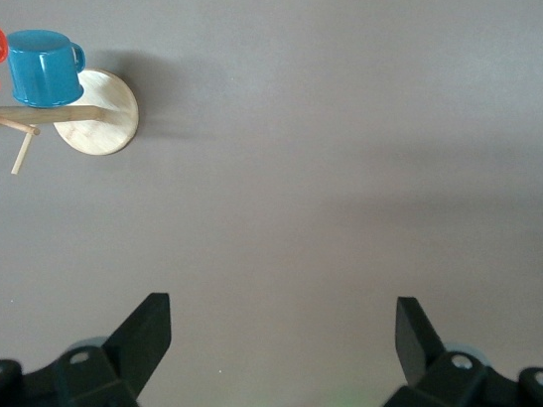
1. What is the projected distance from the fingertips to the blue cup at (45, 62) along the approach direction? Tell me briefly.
27.8 cm along the approach axis.
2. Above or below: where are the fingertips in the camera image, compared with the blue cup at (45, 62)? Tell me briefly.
In the camera image, the fingertips are below the blue cup at (45, 62).
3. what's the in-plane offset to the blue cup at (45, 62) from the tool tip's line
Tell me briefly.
28.5 cm left and 16.3 cm up should do it.
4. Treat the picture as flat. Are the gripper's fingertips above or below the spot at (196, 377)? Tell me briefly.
The gripper's fingertips appear above the spot at (196, 377) in the picture.
